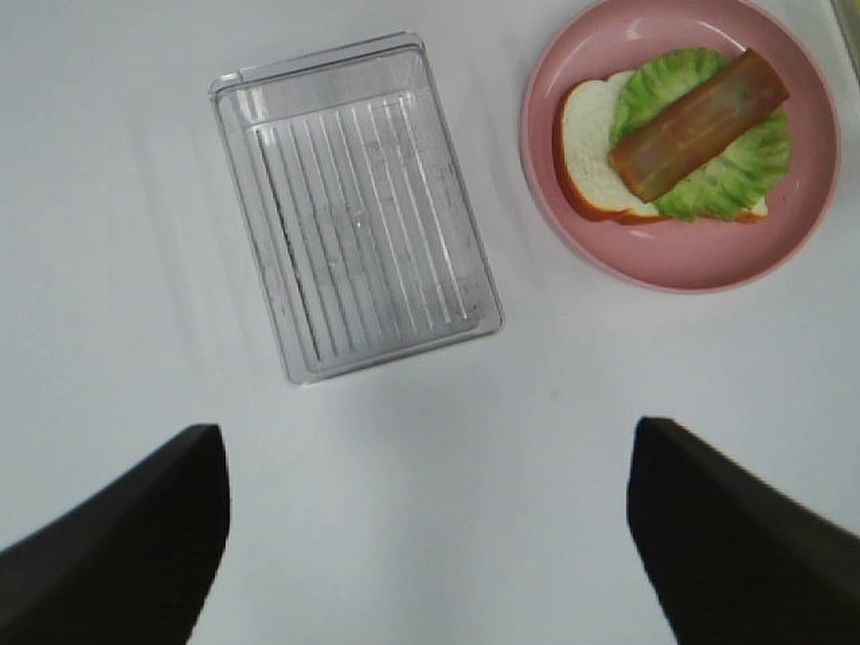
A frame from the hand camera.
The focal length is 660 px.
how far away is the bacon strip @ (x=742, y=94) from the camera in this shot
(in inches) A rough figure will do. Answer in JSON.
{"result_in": 17}
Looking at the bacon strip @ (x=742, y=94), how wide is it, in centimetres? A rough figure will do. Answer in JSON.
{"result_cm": 4}
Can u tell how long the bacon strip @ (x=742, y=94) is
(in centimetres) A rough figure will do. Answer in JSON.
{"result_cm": 12}
